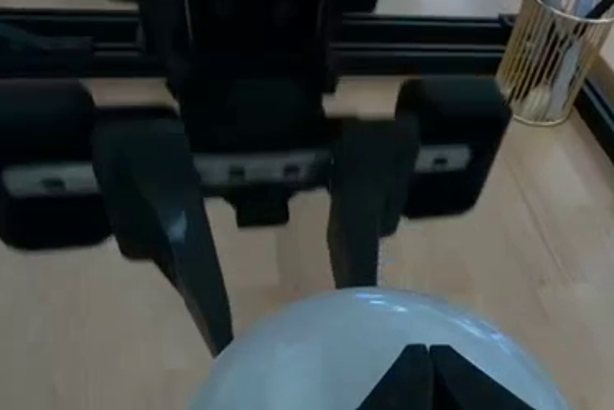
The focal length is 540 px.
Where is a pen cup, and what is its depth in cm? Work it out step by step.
Position in the image: (557, 40)
Opposite edges: (514, 29), (589, 67)
Span in the image = √((589 - 514)² + (67 - 29)²) = 84 px
True span ≈ 7.2 cm
Distance = focal length × true span / span in the image = 540 × 7.2 / 84 = 46.3 cm
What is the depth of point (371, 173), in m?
0.182
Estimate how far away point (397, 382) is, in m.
0.086
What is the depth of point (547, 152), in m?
0.462
